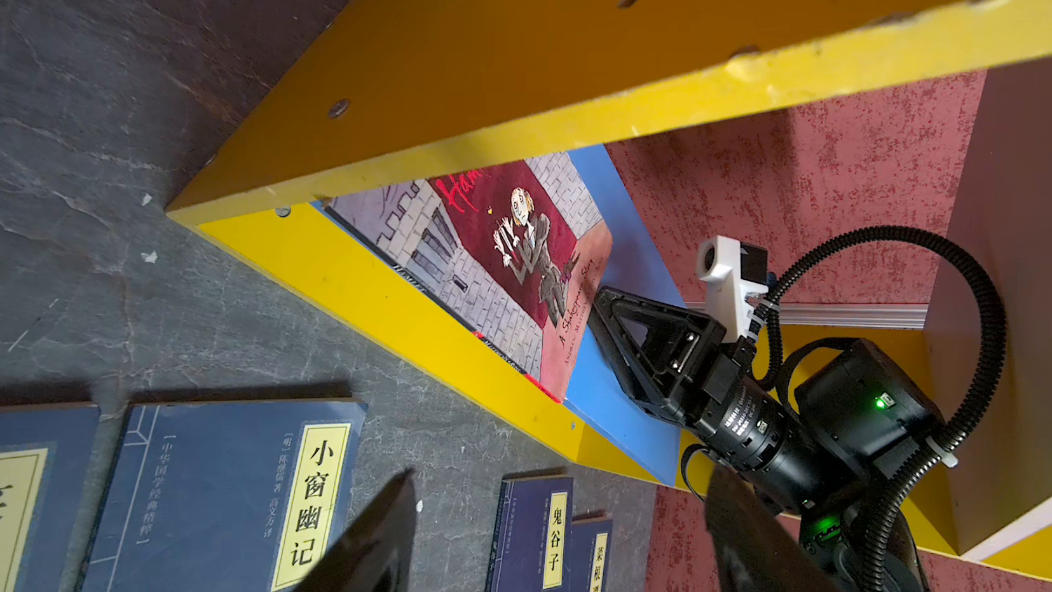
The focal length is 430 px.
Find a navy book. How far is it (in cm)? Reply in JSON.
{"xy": [225, 505], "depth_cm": 24.9}
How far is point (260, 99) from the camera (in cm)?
28.4
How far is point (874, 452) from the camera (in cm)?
26.2
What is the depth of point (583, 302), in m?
0.323
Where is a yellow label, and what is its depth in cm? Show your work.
Pixel: (323, 442)
Edge pixels: (287, 503), (333, 511)
Apparent size = sqrt((333 - 287)**2 + (511 - 503)**2) = 47 px
Real size ~ 3.0 cm
Distance = focal length * real size / apparent size = 430 * 3.0 / 47 = 27.4 cm
